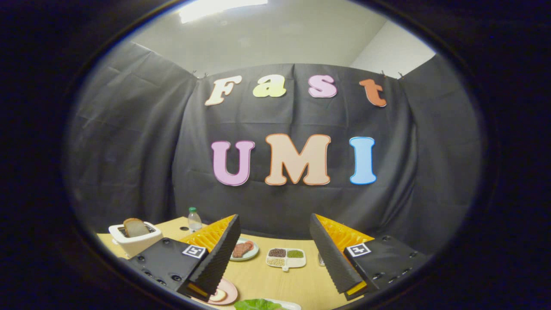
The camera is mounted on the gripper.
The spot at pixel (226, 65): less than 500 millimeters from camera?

Nope

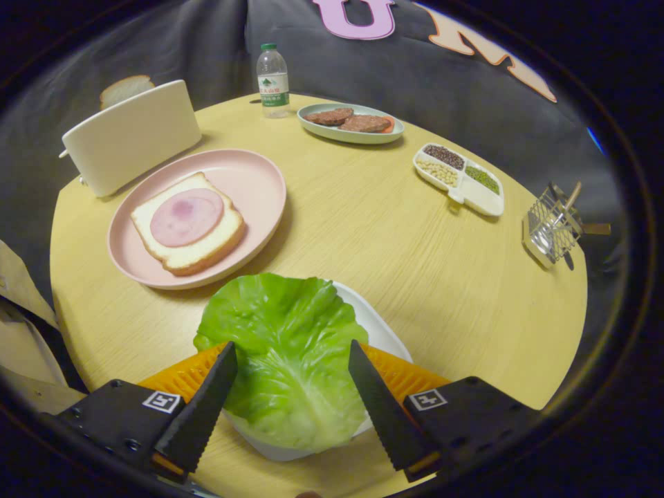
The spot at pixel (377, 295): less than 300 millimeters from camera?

Yep

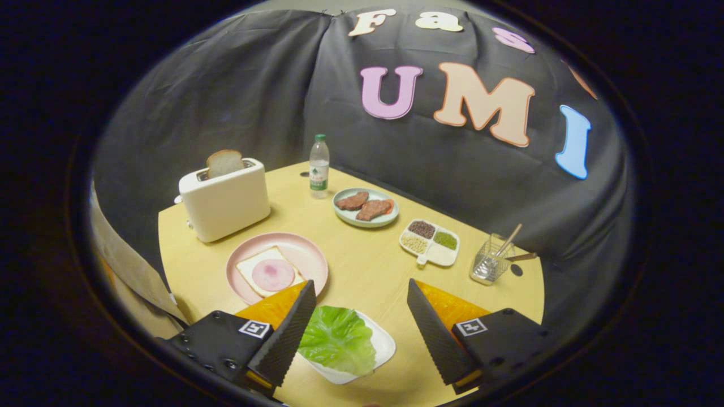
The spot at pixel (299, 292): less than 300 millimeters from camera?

Yep

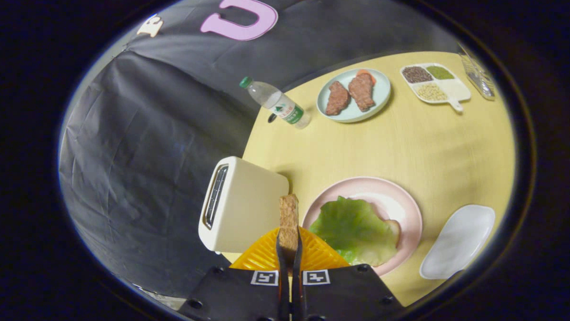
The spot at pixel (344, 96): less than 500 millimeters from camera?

Yep

